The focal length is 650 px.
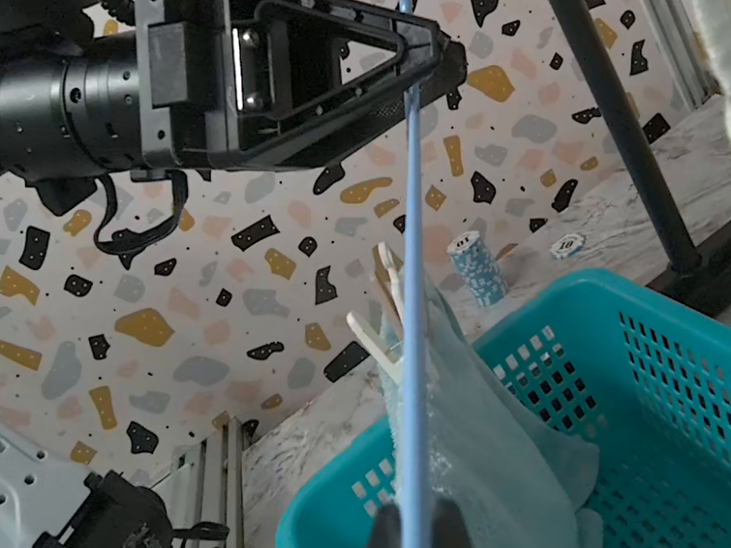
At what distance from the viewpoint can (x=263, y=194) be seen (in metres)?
0.788

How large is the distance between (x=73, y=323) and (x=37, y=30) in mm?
560

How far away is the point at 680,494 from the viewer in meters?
0.409

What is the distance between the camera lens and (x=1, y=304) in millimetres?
769

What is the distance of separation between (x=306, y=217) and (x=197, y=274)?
14.1 cm

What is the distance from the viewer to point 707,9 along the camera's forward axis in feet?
0.354

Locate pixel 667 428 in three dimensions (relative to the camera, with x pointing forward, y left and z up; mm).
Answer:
(422, -196, -90)

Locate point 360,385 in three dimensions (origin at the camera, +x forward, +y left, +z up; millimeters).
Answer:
(732, 2, -106)

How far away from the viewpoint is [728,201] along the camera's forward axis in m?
0.596

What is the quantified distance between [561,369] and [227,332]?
0.473 m

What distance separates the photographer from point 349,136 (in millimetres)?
260

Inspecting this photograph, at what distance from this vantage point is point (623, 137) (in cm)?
45.6

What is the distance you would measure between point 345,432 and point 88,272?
0.342 m

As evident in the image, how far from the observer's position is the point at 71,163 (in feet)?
0.992

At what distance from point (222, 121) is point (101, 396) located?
658mm

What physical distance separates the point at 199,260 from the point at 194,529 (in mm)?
274

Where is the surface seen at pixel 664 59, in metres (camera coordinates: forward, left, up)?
(0.819, -0.406, 0.271)

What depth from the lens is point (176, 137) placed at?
239 millimetres
